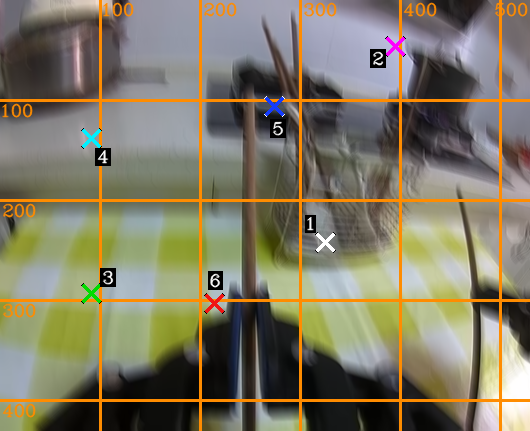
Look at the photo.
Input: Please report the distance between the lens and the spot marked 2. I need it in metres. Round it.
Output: 0.80 m
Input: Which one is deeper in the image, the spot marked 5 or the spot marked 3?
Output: the spot marked 5
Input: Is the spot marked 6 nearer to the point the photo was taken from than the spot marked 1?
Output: yes
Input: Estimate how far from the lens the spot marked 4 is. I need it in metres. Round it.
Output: 0.32 m
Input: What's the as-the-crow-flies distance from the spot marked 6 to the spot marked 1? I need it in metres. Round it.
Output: 0.14 m
